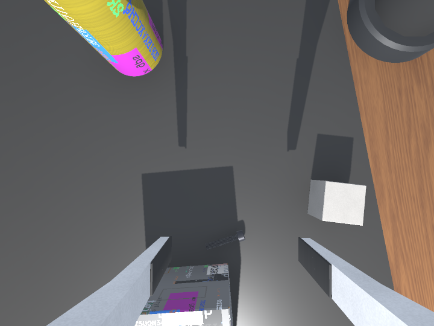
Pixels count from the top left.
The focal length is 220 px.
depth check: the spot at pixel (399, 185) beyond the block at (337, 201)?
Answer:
Yes
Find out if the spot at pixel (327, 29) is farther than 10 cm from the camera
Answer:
Yes
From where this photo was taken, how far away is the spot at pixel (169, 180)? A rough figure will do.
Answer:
I'd estimate 21 cm.
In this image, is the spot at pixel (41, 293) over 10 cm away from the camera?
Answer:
Yes
